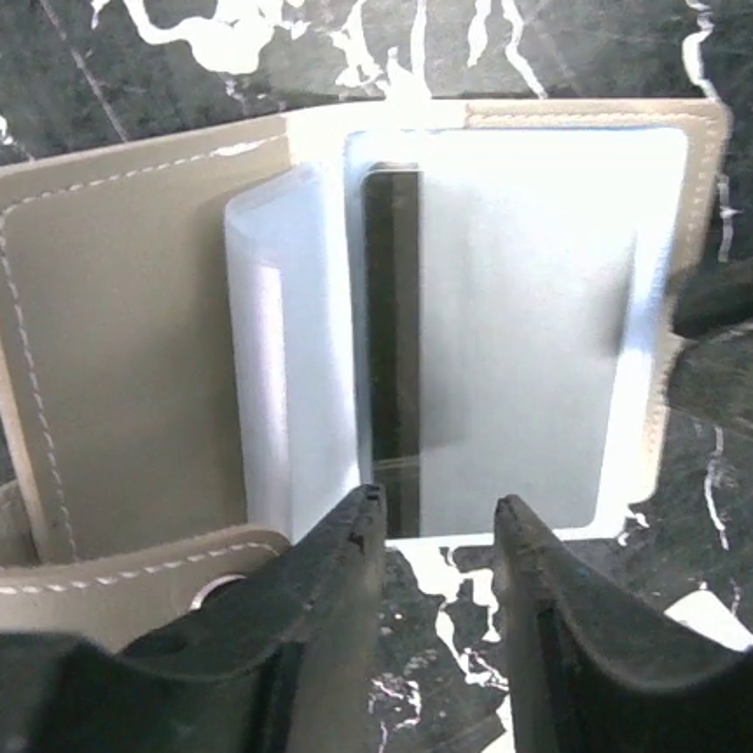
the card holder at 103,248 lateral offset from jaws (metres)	0.051 left
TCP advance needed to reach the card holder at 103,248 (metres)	0.013
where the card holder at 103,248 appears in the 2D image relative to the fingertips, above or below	above
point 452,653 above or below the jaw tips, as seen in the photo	below
